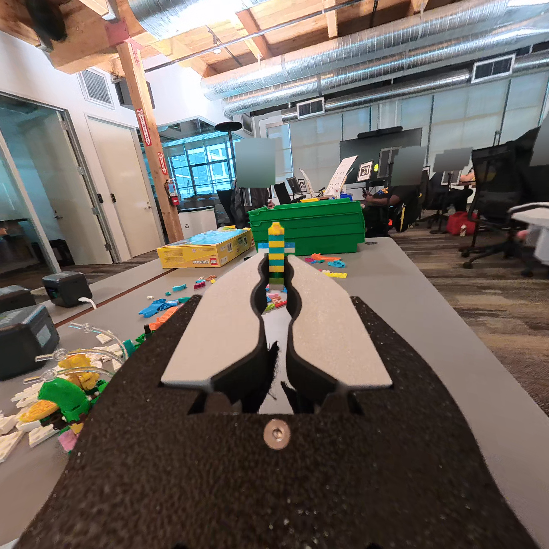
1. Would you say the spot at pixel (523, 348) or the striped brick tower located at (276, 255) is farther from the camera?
spot at pixel (523, 348)
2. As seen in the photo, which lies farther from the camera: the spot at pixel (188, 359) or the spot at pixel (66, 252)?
spot at pixel (66, 252)
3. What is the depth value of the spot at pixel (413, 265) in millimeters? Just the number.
464
